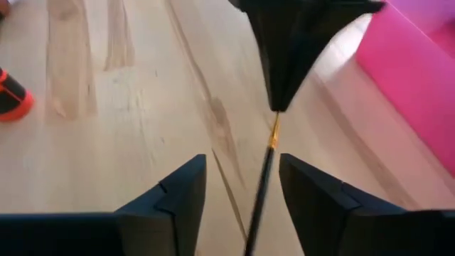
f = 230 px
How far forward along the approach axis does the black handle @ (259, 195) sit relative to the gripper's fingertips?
It's 5.3 centimetres.
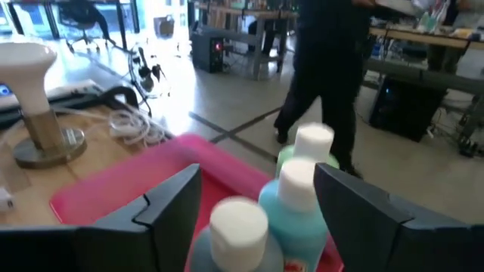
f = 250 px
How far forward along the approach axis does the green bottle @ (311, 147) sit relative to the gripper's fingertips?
It's 6.9 centimetres.
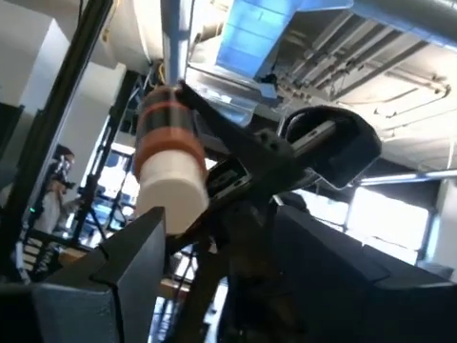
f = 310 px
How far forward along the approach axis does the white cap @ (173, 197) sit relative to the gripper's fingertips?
It's 0.7 centimetres.
